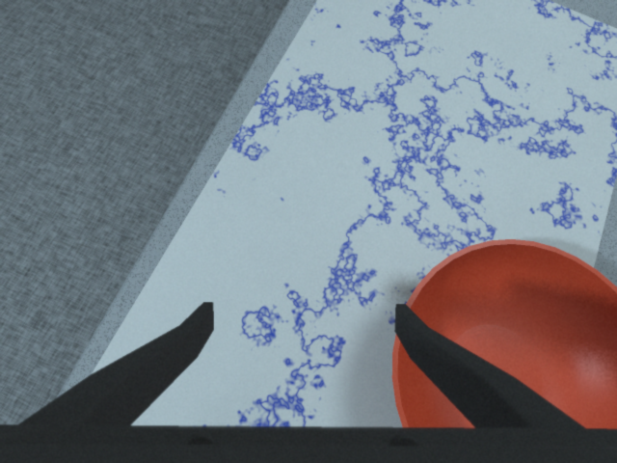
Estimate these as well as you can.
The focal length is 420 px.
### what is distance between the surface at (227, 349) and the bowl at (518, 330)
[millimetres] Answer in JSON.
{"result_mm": 189}

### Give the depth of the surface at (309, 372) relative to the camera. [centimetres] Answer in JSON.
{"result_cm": 25.8}

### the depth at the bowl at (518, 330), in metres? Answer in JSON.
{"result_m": 0.272}

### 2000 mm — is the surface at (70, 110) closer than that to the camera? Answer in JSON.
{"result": true}

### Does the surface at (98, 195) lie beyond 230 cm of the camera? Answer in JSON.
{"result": false}

